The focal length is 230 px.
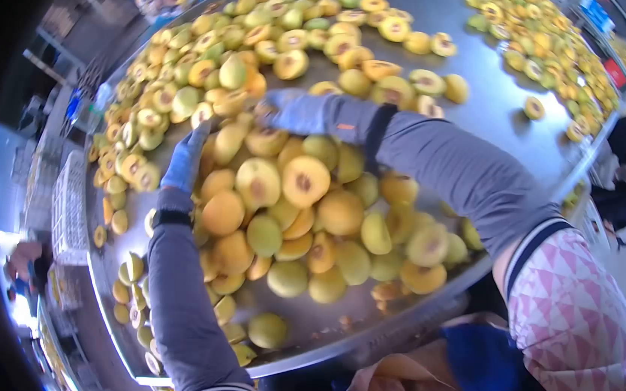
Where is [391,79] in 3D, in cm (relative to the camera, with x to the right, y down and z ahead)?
(13.9, -21.6, 36.9)

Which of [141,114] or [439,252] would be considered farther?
[141,114]

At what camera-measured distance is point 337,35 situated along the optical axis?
39.8 cm

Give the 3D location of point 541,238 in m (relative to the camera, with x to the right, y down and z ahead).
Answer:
(0.180, 0.035, 0.112)

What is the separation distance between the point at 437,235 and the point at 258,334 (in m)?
0.330

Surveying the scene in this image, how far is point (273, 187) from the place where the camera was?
0.310m

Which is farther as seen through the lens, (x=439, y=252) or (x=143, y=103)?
(x=143, y=103)

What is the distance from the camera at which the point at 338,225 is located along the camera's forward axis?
322mm

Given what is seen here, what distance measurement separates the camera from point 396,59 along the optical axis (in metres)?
0.452

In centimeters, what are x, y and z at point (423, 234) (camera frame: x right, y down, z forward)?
(15.3, 5.5, 29.2)

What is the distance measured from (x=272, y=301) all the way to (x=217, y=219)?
10.83 inches

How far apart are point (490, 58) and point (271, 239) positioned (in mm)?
682

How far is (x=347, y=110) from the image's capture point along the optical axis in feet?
0.902

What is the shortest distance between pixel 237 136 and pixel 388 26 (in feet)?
1.383

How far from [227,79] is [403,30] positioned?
0.406 m

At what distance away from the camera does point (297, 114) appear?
30.8 centimetres

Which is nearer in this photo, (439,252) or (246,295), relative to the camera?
(439,252)

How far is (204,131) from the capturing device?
1.076ft

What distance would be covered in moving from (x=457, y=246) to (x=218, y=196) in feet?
1.175

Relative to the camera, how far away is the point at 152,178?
456mm

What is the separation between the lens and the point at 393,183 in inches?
13.66
